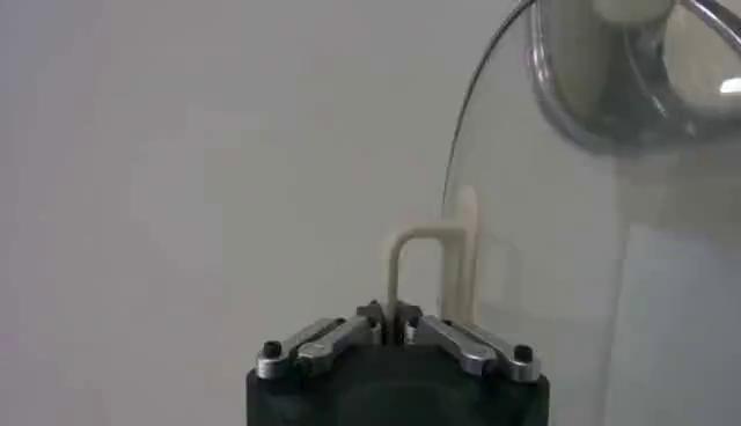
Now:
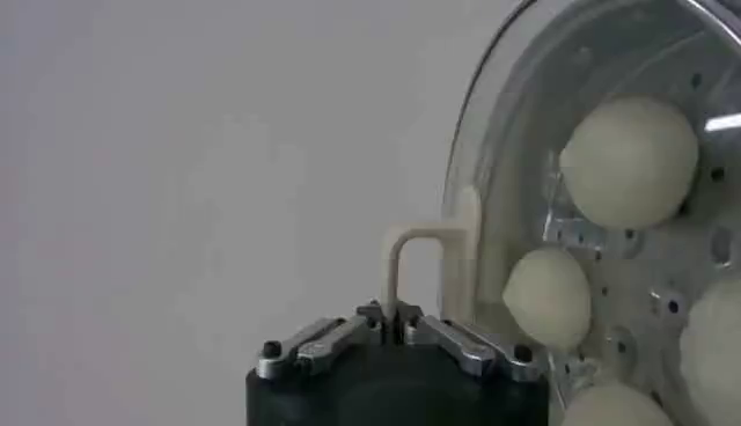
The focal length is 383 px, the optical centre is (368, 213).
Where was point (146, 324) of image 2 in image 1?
[176, 151]
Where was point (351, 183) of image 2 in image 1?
out of view
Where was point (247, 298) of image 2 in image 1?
[278, 120]
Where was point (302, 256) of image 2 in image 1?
[336, 71]
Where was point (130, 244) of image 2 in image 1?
[155, 63]
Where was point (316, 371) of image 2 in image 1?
on the gripper
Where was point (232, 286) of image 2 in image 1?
[262, 107]
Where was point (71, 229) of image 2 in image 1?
[94, 47]
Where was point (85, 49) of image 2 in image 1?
out of view
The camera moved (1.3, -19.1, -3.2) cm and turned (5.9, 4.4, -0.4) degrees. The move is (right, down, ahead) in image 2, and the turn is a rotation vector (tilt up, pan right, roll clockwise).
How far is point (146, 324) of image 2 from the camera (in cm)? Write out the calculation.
In image 1: (176, 151)
Lens distortion: small
Corrected for the turn = (176, 151) rotated by (-5.9, -4.4, 0.4) degrees = (141, 188)
Disparity in y = 188 - 324 = -136 px
Pixels from centre = 188 - 213 = -25 px
Depth = (focal length * move down - pixels from centre * move ahead) / disparity = (383 * (-19.1) - (-25) * (-3.2)) / (-136) = (-7315.3 - 80) / (-136) = -7395.3 / (-136) = 54.4 cm
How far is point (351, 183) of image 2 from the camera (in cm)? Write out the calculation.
In image 1: out of view, so can't triangulate
Depth by eye: about 52.3 cm
